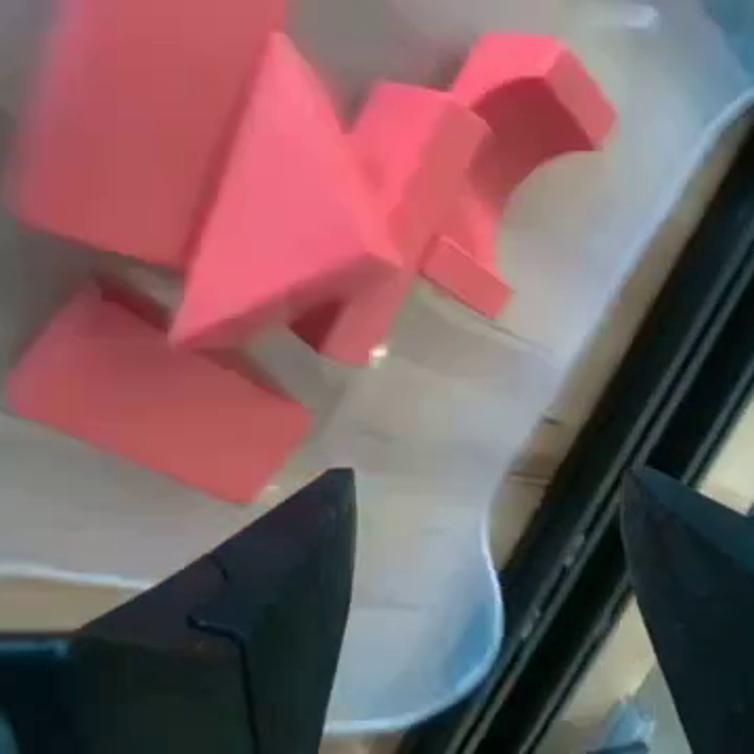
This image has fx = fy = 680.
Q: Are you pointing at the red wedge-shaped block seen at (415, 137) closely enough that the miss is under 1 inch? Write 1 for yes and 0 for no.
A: 0
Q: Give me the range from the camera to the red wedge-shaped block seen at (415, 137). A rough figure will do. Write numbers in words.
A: six inches
